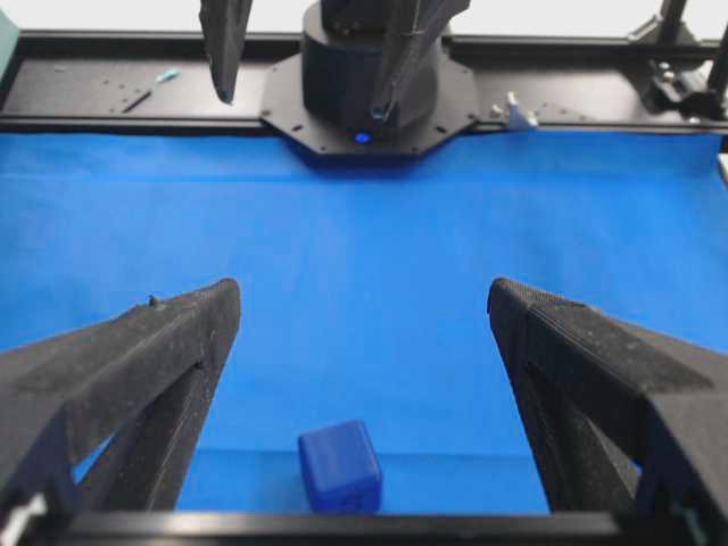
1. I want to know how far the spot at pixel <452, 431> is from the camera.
Roughly 18.1 inches
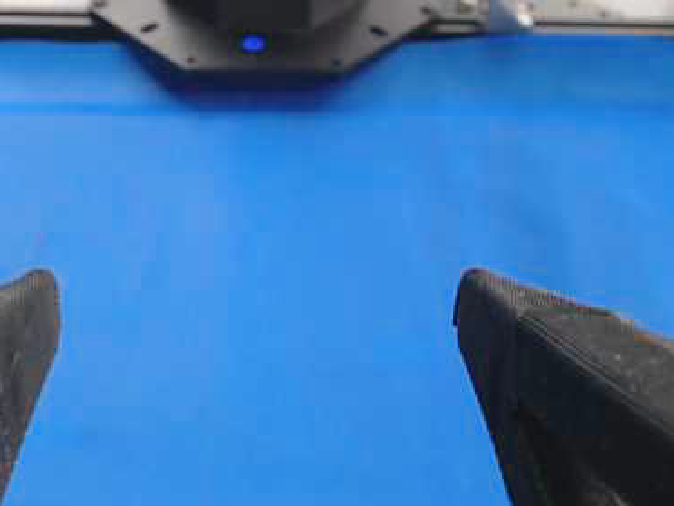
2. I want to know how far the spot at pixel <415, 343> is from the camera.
Roughly 20.8 inches
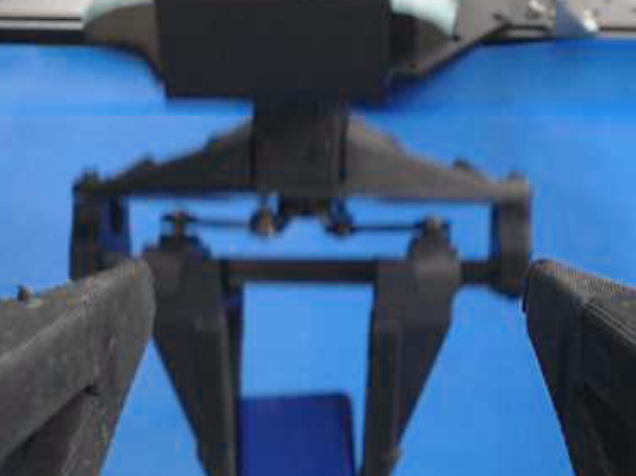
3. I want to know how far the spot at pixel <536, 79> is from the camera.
Roughly 25.4 inches
